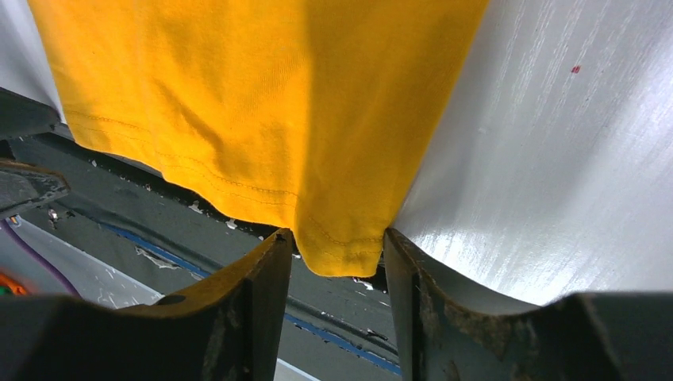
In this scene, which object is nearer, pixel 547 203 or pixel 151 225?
pixel 547 203

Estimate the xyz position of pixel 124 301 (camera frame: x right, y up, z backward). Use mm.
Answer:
(-221, -110, -350)

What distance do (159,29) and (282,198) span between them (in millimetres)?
83

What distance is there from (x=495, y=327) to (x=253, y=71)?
117 mm

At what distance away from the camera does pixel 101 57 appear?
0.162 metres

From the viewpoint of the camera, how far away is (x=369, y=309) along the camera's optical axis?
0.186m

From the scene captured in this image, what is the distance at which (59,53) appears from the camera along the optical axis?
16.1cm

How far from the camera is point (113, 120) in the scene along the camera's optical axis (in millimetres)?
181

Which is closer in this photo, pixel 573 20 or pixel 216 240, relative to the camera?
pixel 573 20

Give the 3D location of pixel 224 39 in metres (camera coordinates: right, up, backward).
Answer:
(-0.043, 0.058, -0.128)

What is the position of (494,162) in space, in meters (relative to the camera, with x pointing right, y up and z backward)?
(0.052, 0.011, -0.115)

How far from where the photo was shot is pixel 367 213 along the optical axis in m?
0.140

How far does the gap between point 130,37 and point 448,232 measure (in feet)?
0.520

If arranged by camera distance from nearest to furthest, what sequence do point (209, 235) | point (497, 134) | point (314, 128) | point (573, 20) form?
point (573, 20), point (497, 134), point (314, 128), point (209, 235)

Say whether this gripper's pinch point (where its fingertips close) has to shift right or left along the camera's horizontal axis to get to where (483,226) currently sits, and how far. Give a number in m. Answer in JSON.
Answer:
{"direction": "right", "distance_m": 0.056}

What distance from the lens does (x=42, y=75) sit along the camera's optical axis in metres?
0.200

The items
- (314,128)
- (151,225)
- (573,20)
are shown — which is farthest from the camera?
(151,225)

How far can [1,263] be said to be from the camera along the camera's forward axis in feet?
1.619

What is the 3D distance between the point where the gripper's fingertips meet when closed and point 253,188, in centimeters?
4.3

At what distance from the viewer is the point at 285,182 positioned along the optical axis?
0.149 meters

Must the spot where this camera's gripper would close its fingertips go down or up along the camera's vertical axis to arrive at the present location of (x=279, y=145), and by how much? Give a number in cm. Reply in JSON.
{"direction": "up", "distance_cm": 3.8}

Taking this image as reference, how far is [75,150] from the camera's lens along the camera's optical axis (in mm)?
233

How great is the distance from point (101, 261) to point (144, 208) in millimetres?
131

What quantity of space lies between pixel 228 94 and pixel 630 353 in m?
0.138

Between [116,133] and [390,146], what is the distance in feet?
0.502

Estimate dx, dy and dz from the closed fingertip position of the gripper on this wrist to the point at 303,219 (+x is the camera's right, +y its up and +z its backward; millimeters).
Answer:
(-15, 8, 1)

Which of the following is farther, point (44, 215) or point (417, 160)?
point (44, 215)
